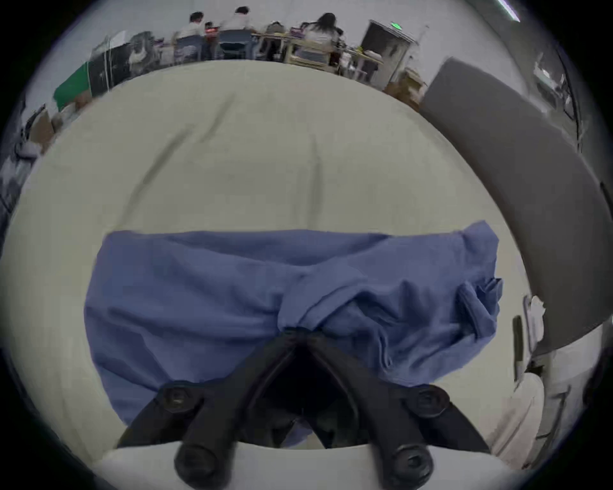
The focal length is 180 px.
the point at (421, 305) depth (from camera): 14.8 centimeters
the point at (254, 102) to the point at (219, 338) dist: 41.8 centimeters
the point at (254, 102) vs the point at (397, 293) nearer: the point at (397, 293)
sensor-to-point at (380, 299) distance: 13.8 centimeters
the point at (421, 305)–the point at (345, 148) distance: 27.6 centimeters
distance the point at (397, 293) to the point at (380, 299): 2.2 centimeters
